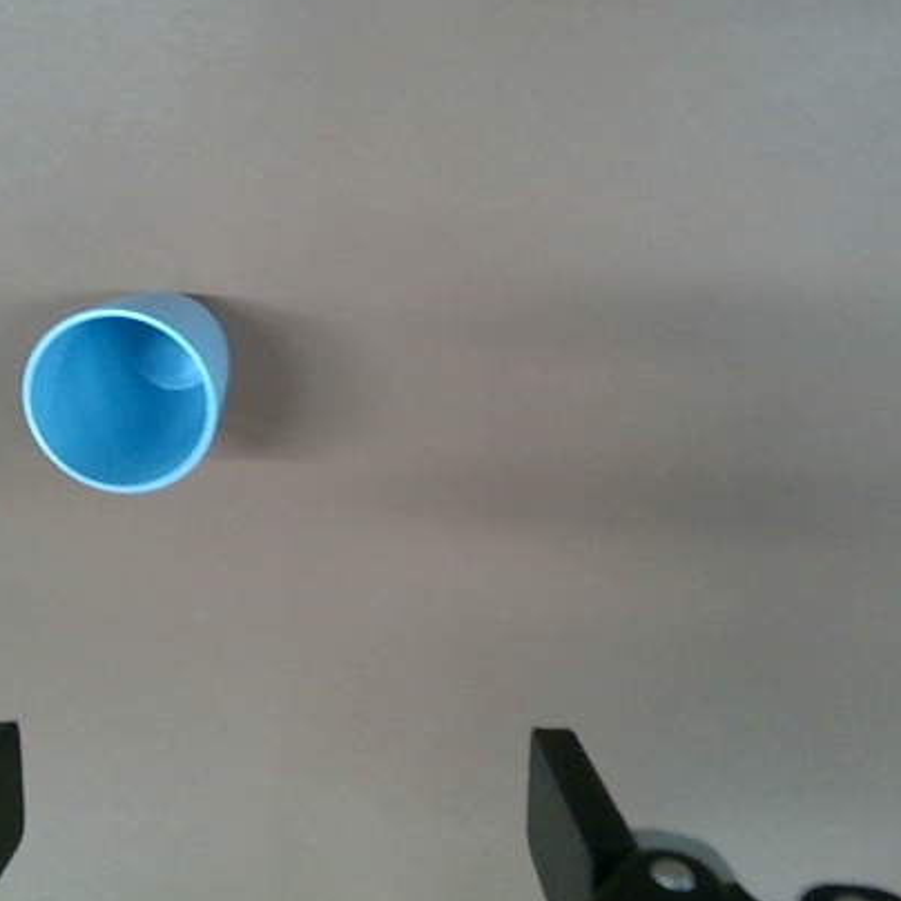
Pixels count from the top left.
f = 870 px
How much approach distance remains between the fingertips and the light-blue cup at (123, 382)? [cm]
28.2
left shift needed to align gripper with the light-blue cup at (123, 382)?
yes
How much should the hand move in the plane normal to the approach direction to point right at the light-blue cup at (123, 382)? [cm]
left 9.6; up 5.3
